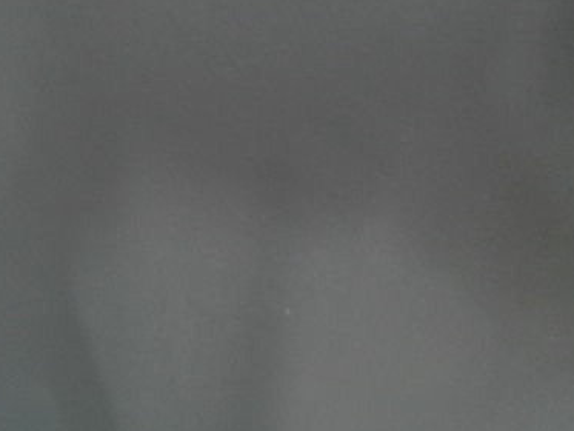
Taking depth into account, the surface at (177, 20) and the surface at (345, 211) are 4.0 cm apart.
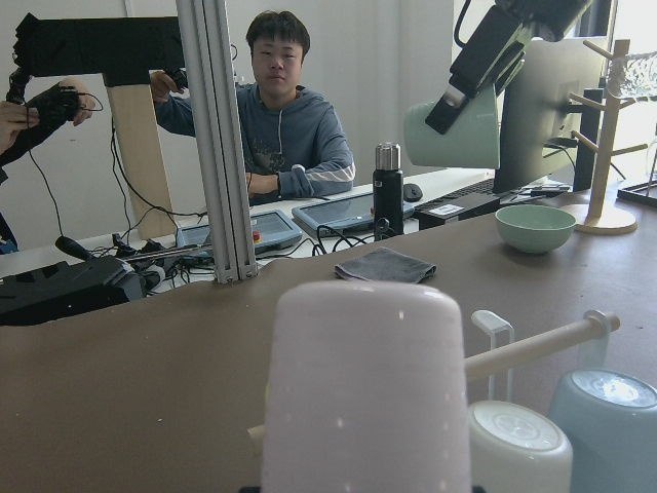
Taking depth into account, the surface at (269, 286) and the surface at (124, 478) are 37.9 cm apart.
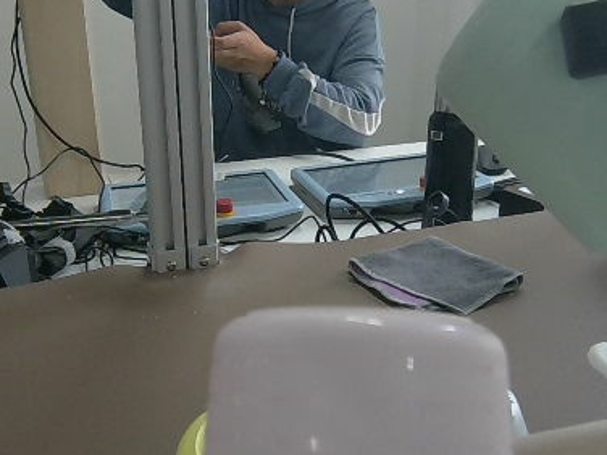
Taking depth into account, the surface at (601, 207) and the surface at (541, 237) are 55.1 cm apart.
